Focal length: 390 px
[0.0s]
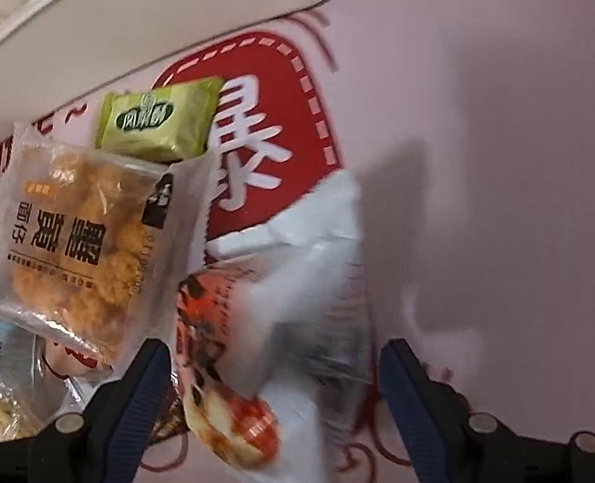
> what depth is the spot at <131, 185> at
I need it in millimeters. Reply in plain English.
Roughly 146 millimeters.
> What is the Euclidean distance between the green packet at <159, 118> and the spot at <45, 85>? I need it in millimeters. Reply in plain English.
They're about 95 millimeters apart.
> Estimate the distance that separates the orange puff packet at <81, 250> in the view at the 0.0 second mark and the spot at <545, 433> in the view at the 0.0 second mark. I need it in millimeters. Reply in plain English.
Roughly 207 millimeters in a straight line.
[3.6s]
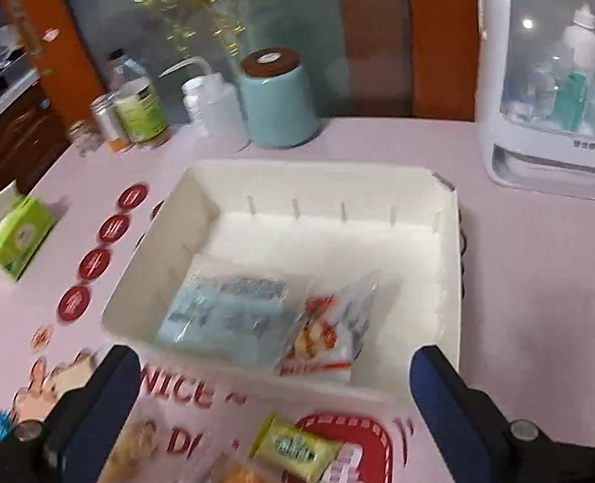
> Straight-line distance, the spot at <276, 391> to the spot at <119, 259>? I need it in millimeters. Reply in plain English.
~308 millimeters
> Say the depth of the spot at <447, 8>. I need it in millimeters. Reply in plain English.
The camera is 469 millimeters from the spot at <447, 8>.
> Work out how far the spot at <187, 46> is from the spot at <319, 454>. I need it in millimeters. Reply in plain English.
About 664 millimeters apart.
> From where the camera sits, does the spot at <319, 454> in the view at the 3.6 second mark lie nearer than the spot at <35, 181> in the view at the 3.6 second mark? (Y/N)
Y.
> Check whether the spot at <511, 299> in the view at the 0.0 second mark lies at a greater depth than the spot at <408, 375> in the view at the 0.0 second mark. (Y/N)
Y.
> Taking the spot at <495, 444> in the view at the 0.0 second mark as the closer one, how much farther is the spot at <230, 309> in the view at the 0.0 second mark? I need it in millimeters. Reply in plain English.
The gap is 43 millimeters.
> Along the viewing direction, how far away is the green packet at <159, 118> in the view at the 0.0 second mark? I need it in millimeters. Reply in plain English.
About 177 millimeters from the camera.
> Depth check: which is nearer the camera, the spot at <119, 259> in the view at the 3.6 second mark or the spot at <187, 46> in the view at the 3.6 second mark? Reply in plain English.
The spot at <119, 259> in the view at the 3.6 second mark is closer.
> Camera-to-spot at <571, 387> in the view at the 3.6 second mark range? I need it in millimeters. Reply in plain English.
The depth is 297 millimeters.
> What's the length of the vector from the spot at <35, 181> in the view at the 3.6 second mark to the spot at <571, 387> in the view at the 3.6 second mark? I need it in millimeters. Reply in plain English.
roughly 1792 millimeters
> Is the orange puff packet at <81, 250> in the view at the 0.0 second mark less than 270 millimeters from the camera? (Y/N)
Y.
